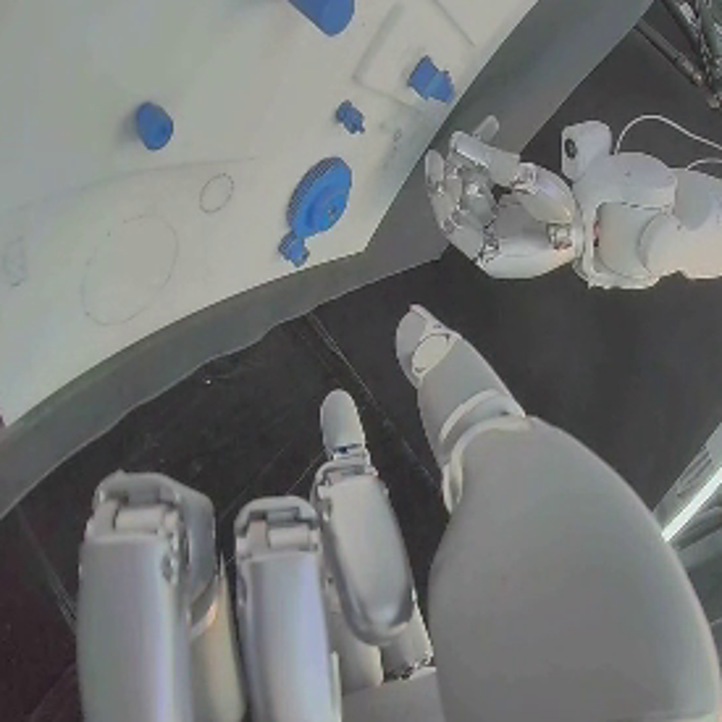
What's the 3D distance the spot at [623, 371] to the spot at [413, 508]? approx 61.8 cm
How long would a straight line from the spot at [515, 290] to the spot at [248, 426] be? Straight line: 66.2 cm.
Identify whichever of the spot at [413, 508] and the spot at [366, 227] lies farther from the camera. I think the spot at [413, 508].
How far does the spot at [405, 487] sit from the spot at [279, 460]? About 31.3 cm, straight-line.
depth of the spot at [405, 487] 85.7 cm from the camera.
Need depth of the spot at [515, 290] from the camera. 80.3 cm from the camera.
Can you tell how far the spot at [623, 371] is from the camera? Looks like 74.0 cm.
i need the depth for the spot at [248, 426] About 76.2 cm.
